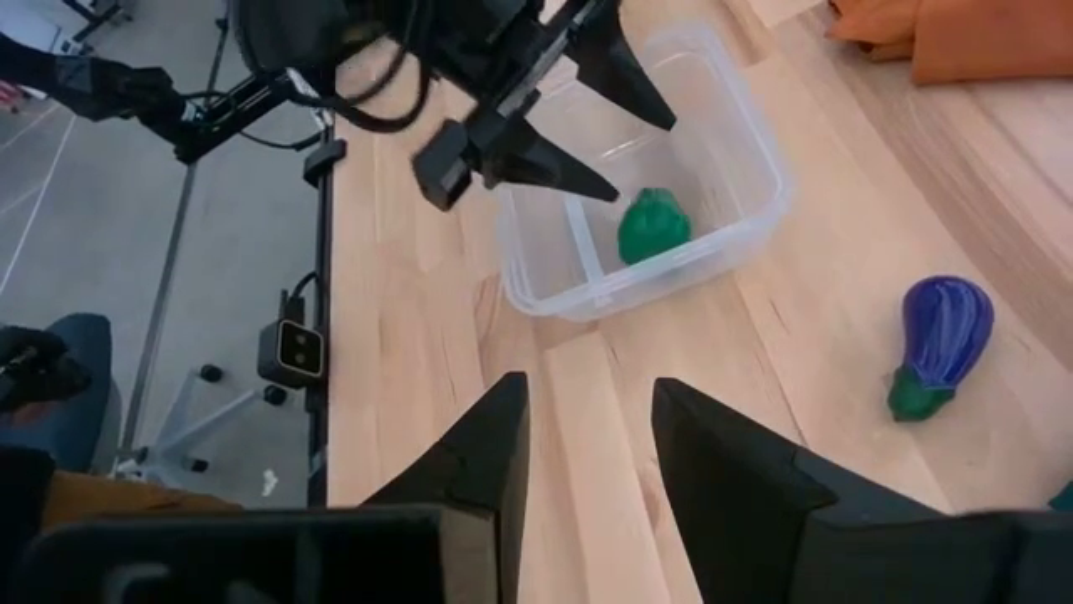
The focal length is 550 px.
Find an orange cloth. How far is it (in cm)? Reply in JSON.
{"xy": [969, 39], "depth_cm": 30.7}
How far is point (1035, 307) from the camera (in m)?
0.264
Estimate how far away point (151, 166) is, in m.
3.054
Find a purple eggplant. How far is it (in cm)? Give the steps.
Location: (948, 311)
Edges: (932, 415), (953, 278)
Apparent span = √((953 − 932)² + (415 − 278)²) = 139 px
True span ≈ 6.7 cm
Distance from the camera = focal length × true span / apparent span = 550 × 6.7 / 139 = 26.5 cm
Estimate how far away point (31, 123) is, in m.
4.020
